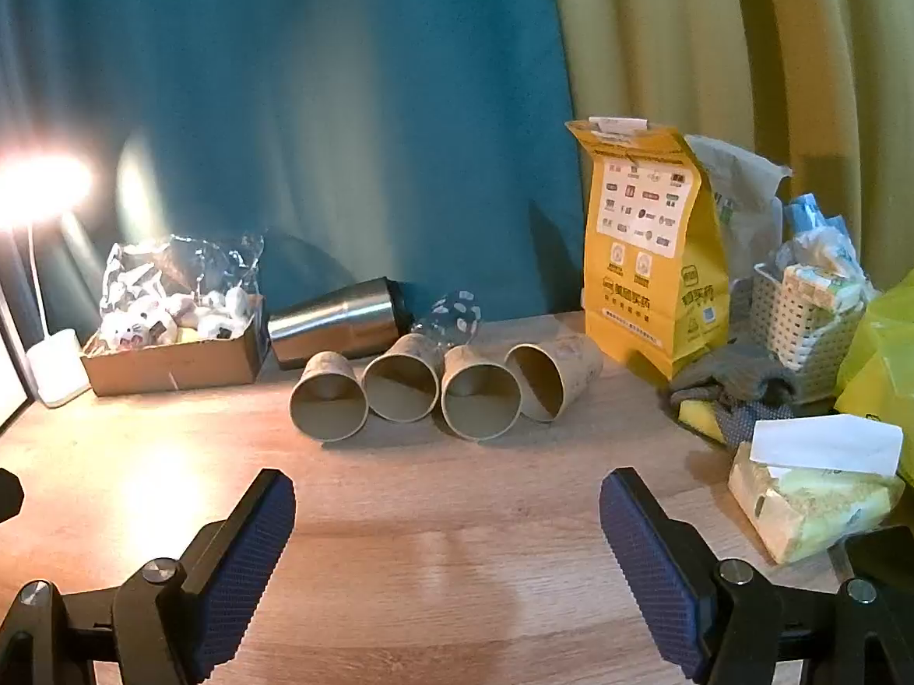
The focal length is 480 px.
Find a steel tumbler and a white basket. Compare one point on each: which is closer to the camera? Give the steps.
Steel tumbler: at (338, 329), depth ~ 55.0 cm
White basket: at (805, 317), depth ~ 34.8 cm
Compare the depths: 34.8 < 55.0
Closer to the camera: white basket
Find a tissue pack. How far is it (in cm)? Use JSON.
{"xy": [813, 497], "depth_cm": 24.0}
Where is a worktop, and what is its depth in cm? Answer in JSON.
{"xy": [455, 613], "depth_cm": 27.1}
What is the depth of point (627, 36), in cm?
47.6
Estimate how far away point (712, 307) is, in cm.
42.7
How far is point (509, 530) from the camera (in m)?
0.332
